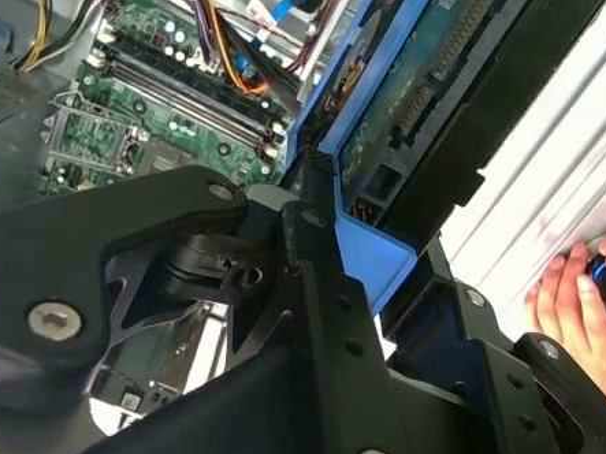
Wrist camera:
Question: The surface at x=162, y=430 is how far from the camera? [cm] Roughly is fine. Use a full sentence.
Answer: The depth of the surface at x=162, y=430 is 6 centimeters.

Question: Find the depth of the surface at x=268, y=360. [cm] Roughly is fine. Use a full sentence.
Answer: The camera depth at the surface at x=268, y=360 is 8 centimeters.

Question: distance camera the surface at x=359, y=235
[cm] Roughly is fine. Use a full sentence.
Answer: The z-distance from the camera to the surface at x=359, y=235 is 12 centimeters.

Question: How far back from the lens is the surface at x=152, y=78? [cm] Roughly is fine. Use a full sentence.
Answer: Looking through the camera, the surface at x=152, y=78 is about 43 centimeters away.

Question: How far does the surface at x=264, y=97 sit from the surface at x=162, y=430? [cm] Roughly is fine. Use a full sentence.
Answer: The distance separating the surface at x=162, y=430 and the surface at x=264, y=97 is roughly 39 centimeters.

